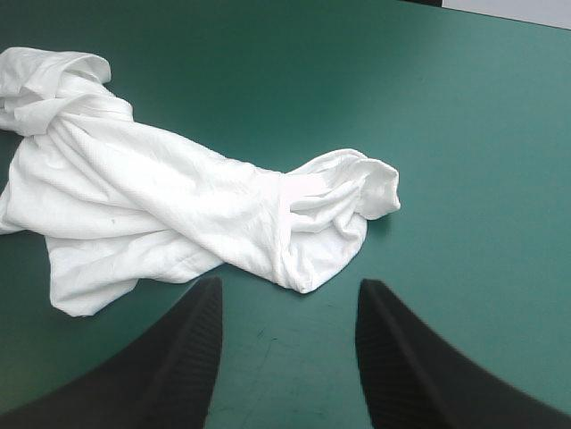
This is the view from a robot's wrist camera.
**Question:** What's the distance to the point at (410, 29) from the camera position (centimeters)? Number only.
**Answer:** 58.9

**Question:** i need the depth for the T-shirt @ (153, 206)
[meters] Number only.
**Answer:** 0.453

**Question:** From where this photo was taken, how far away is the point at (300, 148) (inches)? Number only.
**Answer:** 19.4

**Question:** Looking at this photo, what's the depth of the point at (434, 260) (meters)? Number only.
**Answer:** 0.421

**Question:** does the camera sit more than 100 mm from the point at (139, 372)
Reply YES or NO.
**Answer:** NO

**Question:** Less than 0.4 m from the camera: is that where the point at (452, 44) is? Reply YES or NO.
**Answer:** NO

